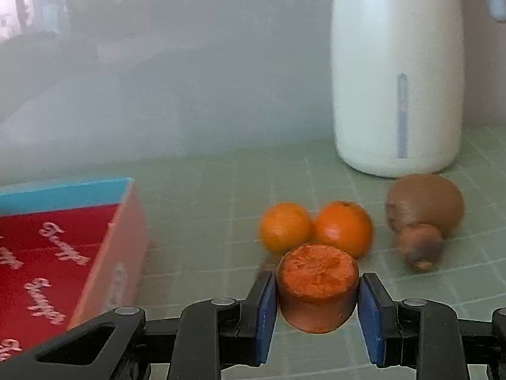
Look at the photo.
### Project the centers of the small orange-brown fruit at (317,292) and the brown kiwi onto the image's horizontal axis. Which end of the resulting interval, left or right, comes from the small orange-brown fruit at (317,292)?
left

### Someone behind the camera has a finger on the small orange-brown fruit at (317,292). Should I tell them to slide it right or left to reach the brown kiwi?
right

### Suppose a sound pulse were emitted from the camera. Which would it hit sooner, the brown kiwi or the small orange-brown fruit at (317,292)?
the small orange-brown fruit

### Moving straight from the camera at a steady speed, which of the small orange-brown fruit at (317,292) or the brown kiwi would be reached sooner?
the small orange-brown fruit

